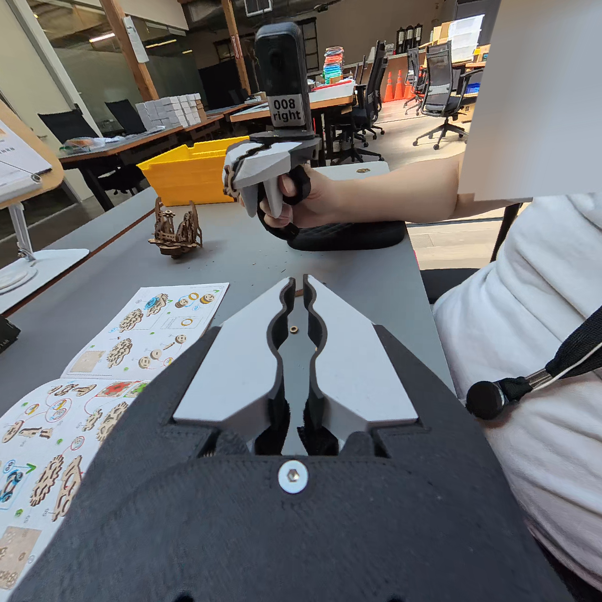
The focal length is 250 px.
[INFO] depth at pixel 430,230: 184.8 cm.
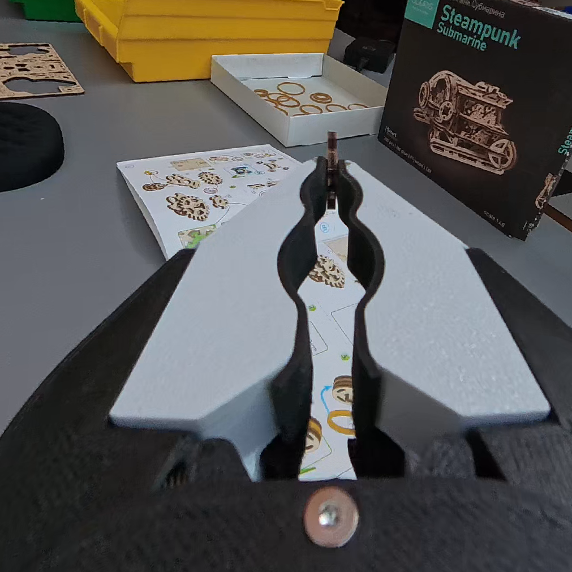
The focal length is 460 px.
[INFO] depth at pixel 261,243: 9.8 cm.
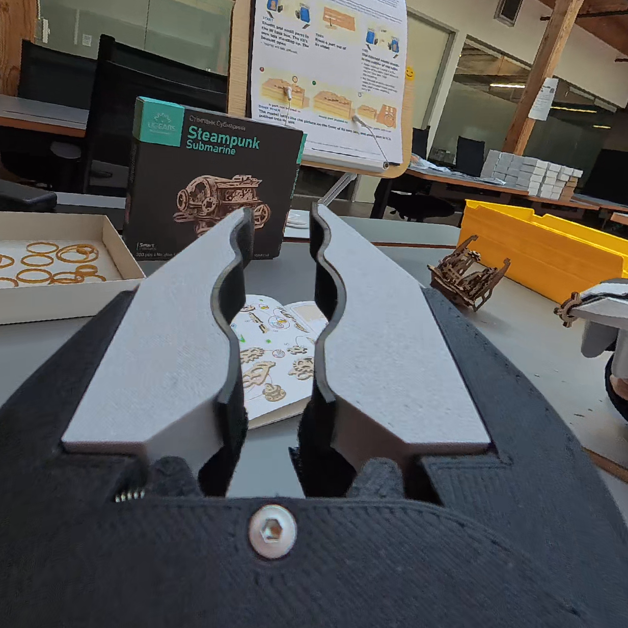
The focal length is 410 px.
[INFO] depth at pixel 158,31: 339.0 cm.
